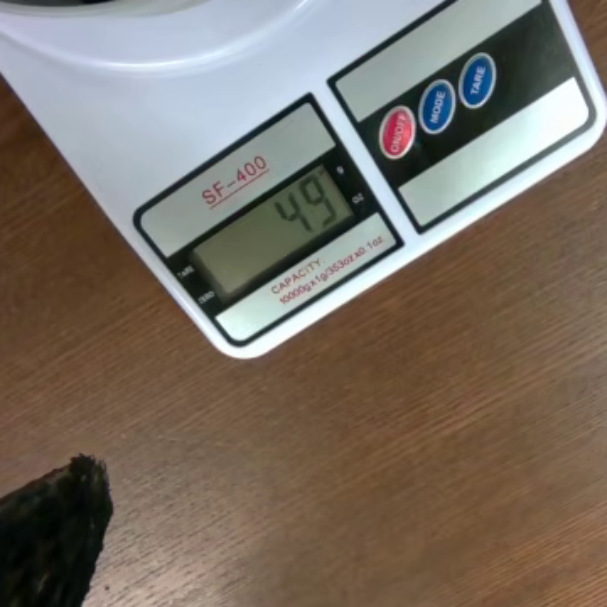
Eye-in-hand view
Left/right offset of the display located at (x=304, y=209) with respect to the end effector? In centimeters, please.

2 centimeters left

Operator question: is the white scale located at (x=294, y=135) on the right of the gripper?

Nope

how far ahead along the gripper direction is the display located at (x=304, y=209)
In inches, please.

4 inches

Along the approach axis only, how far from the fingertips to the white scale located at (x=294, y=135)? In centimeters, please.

10 centimeters

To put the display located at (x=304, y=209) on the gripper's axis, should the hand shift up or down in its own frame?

Up

